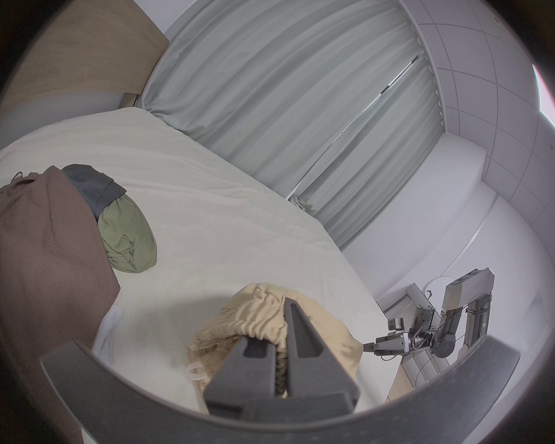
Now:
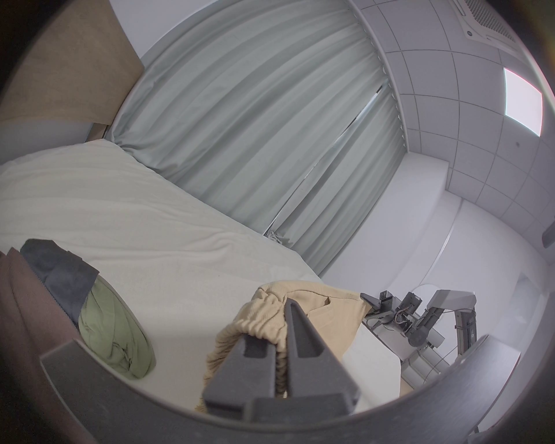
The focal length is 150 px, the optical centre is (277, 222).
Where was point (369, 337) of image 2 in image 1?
[377, 313]
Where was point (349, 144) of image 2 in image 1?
[380, 113]
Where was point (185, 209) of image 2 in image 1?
[210, 164]
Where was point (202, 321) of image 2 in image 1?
[208, 244]
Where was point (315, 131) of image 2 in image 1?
[343, 96]
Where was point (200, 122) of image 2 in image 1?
[225, 87]
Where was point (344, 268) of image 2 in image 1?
[366, 245]
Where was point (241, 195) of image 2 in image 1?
[265, 157]
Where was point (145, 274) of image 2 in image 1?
[166, 201]
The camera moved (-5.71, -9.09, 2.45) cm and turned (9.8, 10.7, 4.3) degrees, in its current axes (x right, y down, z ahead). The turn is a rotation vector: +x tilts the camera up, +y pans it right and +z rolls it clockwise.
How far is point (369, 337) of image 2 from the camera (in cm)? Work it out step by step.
Match in image 1: (377, 313)
Lens distortion: too large to triangulate
Depth by eye ≈ 74.8 cm
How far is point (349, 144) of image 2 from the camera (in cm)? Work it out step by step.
Match in image 1: (380, 113)
Lens distortion: too large to triangulate
Depth by eye ≈ 135.4 cm
